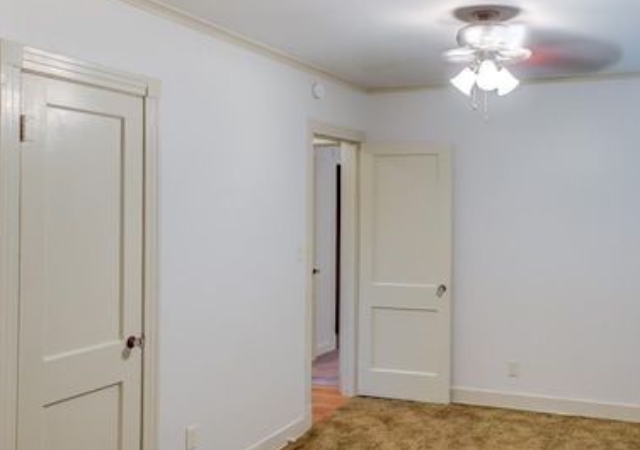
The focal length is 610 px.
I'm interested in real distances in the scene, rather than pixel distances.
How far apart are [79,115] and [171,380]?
4.62 ft

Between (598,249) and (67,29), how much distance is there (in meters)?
3.74

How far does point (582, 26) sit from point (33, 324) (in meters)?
3.06

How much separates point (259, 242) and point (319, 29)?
4.50 feet

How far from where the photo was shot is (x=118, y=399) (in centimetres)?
305

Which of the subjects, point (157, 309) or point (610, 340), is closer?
point (157, 309)

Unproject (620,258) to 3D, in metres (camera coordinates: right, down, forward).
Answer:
(2.27, 0.25, 4.33)

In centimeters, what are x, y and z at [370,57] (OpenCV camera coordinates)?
(35, -115, 409)

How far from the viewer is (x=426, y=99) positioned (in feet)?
16.4

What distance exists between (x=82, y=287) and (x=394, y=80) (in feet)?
9.67

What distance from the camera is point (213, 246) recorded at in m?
3.57

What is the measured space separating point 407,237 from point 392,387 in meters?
1.26

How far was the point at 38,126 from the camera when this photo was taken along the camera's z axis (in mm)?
2627

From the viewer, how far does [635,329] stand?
429 centimetres

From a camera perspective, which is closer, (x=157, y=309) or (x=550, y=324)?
(x=157, y=309)

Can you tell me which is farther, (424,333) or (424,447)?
(424,333)

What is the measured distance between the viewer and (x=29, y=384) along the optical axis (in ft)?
8.64

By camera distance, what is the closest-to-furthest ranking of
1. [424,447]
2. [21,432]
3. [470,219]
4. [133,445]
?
[21,432], [133,445], [424,447], [470,219]

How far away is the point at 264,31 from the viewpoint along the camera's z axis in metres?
3.58

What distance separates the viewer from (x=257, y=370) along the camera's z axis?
395 cm

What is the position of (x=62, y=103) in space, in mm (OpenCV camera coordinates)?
(-1071, -517, 2727)

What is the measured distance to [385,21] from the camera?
326 cm

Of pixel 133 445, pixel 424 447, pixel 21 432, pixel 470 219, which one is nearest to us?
pixel 21 432
